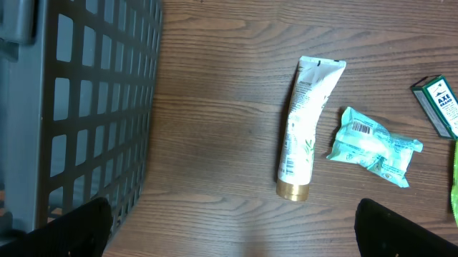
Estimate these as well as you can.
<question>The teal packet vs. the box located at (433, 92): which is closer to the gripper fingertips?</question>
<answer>the teal packet</answer>
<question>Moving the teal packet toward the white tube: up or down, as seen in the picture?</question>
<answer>up</answer>
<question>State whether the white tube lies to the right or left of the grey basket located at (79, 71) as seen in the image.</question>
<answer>right</answer>
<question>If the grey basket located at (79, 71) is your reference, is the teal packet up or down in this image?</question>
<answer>down</answer>
